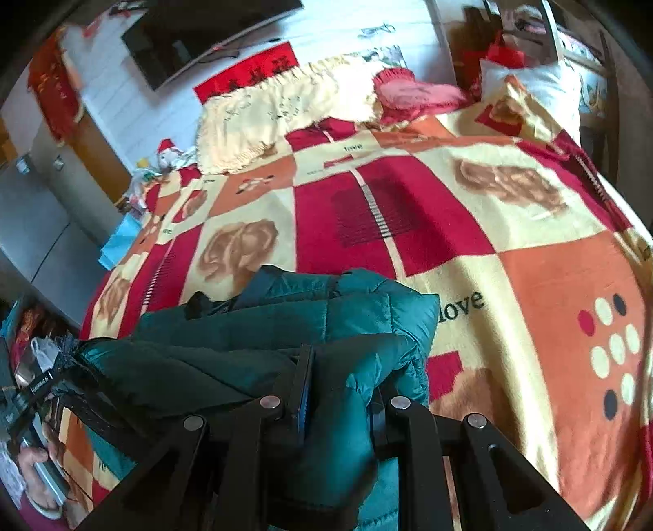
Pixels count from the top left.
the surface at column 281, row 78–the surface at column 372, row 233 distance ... 921 millimeters.
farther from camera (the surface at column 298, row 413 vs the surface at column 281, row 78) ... The surface at column 281, row 78.
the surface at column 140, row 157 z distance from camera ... 965 millimeters.
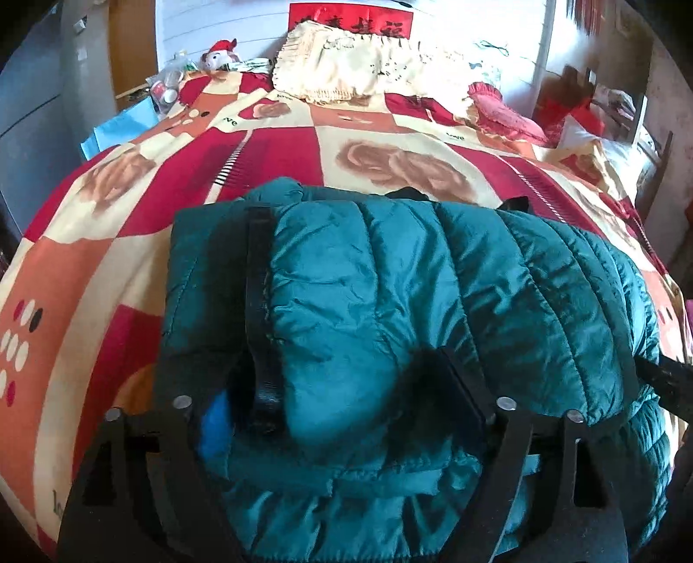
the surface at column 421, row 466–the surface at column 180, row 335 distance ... 123 millimeters.
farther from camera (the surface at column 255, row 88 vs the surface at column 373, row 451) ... The surface at column 255, row 88.
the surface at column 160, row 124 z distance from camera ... 515 millimeters.
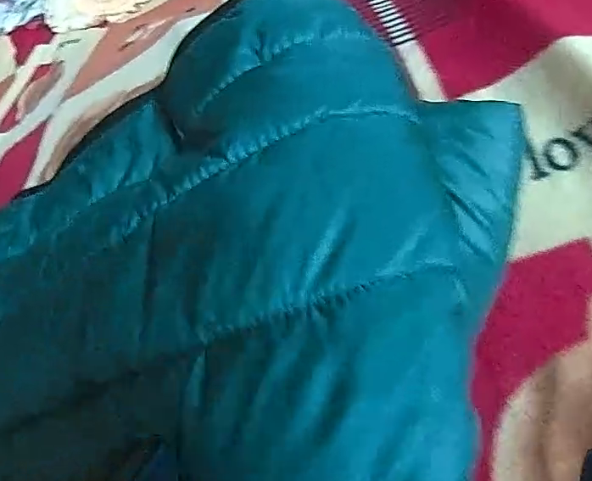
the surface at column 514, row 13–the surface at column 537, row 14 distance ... 15 millimeters.
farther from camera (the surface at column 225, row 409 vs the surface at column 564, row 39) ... The surface at column 564, row 39.
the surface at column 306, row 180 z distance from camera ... 128 millimeters.
